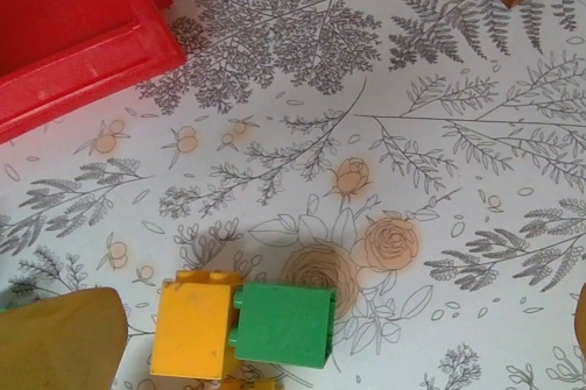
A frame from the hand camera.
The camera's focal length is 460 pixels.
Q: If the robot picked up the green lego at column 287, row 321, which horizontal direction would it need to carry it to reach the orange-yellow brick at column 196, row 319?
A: left
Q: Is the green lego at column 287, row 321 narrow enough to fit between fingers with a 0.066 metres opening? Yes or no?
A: Yes.
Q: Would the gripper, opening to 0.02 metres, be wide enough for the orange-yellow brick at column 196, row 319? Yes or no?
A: No.
